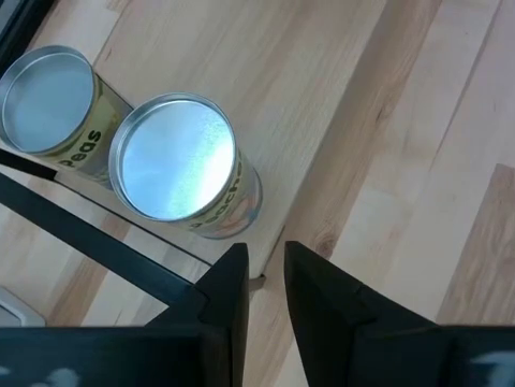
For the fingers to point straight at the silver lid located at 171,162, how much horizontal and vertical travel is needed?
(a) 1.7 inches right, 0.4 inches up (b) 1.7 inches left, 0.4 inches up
(b) 1.7 inches left, 0.4 inches up

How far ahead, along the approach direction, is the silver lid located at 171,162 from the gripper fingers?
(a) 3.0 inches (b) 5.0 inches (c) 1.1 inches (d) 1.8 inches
(a) 3.0 inches

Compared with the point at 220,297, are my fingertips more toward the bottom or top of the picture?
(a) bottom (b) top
(b) top

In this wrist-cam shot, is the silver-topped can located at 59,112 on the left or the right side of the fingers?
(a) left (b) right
(a) left

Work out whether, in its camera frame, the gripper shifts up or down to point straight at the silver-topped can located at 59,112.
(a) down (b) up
(b) up

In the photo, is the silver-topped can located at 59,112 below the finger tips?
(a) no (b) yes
(a) no

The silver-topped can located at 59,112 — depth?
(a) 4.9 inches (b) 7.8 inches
(b) 7.8 inches

